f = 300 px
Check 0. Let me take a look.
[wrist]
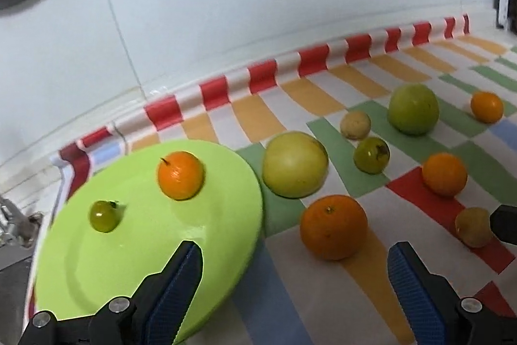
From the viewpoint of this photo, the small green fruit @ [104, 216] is 218 mm away.
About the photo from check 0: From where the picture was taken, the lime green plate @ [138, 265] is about 198 mm away.
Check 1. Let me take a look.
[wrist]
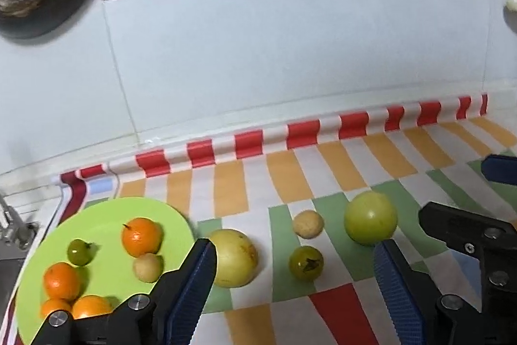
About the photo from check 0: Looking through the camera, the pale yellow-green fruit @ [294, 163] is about 209 mm away.
